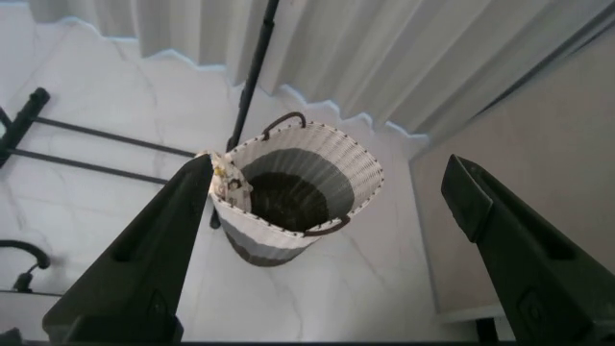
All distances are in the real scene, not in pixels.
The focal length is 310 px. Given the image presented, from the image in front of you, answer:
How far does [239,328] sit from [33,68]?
49.50 inches

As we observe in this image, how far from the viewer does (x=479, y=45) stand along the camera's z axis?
1.317 meters

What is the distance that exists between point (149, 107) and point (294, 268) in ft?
2.930

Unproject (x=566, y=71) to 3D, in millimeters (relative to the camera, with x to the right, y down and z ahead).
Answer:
(905, -348, 1056)

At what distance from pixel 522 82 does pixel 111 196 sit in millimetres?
1727

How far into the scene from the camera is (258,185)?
1.166m

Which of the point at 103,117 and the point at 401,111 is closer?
the point at 103,117

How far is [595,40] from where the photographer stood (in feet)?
3.288

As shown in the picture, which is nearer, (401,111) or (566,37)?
(566,37)

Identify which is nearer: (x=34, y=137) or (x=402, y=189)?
(x=34, y=137)

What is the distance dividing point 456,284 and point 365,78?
98.4cm

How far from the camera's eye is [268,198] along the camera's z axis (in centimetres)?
123.8

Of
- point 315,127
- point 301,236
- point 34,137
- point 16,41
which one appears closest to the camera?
point 301,236

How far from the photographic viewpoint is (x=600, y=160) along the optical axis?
918 millimetres

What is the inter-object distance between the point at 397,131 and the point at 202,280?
125.7cm

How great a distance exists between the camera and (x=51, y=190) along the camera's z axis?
1.018 m

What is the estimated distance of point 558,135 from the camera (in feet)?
3.393

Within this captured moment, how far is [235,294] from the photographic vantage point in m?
1.068

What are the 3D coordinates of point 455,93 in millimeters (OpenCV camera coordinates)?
(748, -391, 1533)

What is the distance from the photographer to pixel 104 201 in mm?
1061

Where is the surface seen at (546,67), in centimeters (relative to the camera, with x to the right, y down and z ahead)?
(94.7, -40.9, 119.8)

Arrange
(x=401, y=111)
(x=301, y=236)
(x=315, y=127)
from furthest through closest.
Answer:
(x=401, y=111), (x=315, y=127), (x=301, y=236)

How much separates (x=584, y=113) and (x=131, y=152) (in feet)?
5.166
